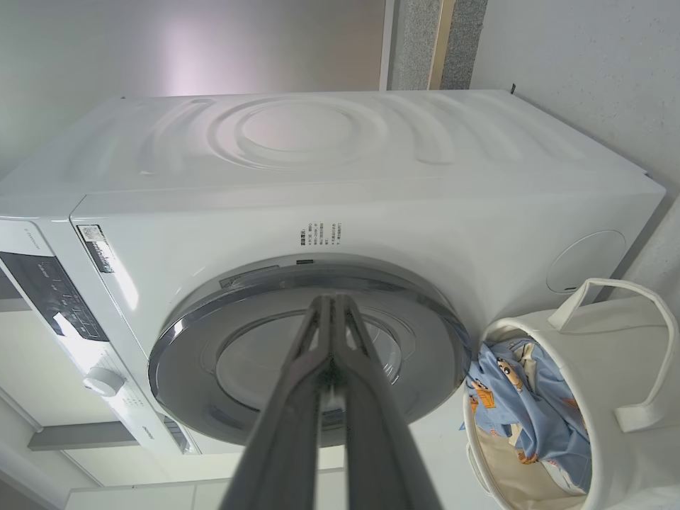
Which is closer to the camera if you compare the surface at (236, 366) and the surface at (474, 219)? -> surface at (474, 219)
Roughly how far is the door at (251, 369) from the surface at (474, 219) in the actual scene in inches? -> 16.2
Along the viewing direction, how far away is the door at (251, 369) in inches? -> 22.4
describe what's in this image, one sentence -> A gripper points at the round door of a white front-loading washing machine, which appears sideways in the frame, with a cream basket of clothes next to it.
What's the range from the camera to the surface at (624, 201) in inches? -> 17.1
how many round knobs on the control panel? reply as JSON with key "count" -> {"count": 1}
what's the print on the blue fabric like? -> orange and brown cartoon-like figures
